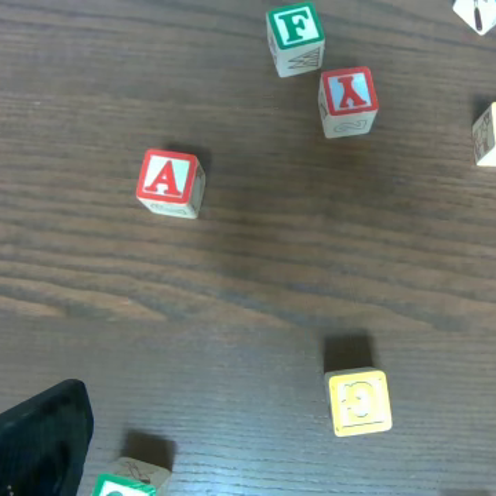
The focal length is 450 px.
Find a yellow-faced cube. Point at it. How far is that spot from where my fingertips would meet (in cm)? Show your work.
Where the fingertips would meet: at (303, 406), depth ≈ 9.5 cm
Yellow-faced cube: at (357, 393), depth ≈ 23.2 cm
Forward = object depth − fingertip depth = 23.2 − 9.5 = 13.7 cm
Right of the fingertips ≈ 2.7 cm
Down from the fingertips ≈ 4.1 cm
Straight-line distance = √(forward² + right² + down²) = √(13.7² + 2.7² + 4.1²) = 14.6 cm
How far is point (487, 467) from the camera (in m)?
0.256
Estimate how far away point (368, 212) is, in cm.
28.4
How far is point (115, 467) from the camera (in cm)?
22.7
